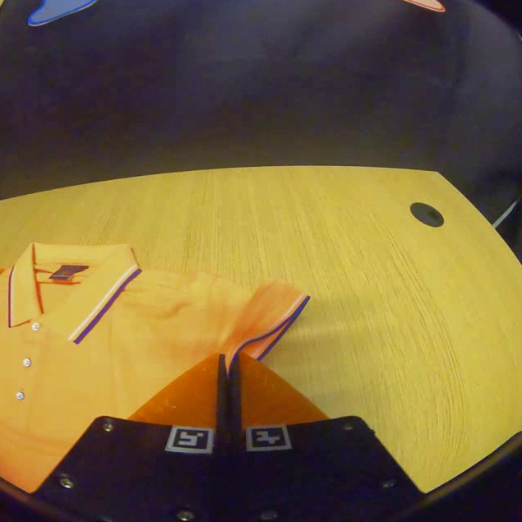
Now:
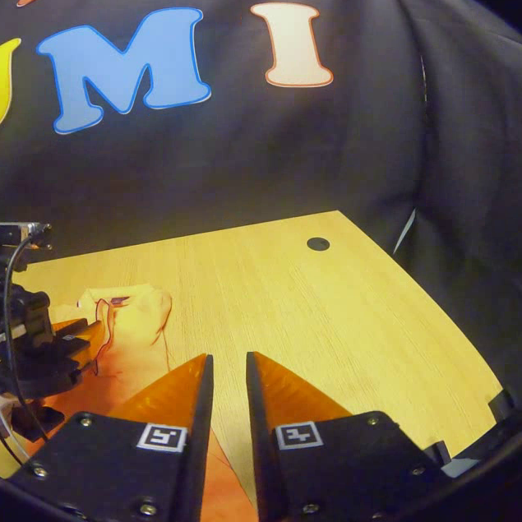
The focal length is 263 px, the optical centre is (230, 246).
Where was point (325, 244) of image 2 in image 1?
[437, 218]
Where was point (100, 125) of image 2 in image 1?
[93, 8]
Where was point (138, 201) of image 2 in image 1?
[140, 113]
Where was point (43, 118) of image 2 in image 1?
[20, 16]
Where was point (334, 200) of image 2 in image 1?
[436, 158]
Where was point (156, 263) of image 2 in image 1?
[152, 213]
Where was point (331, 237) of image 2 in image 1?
[442, 208]
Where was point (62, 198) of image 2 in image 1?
[34, 114]
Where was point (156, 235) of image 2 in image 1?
[165, 169]
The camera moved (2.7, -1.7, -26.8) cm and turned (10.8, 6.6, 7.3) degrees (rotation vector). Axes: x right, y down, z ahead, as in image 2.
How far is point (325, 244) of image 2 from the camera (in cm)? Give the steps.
Match in image 1: (437, 218)
Lens distortion: too large to triangulate
Depth ≈ 59.8 cm
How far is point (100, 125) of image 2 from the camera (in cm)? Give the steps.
Match in image 1: (93, 8)
Lens distortion: too large to triangulate
Depth ≈ 49.3 cm
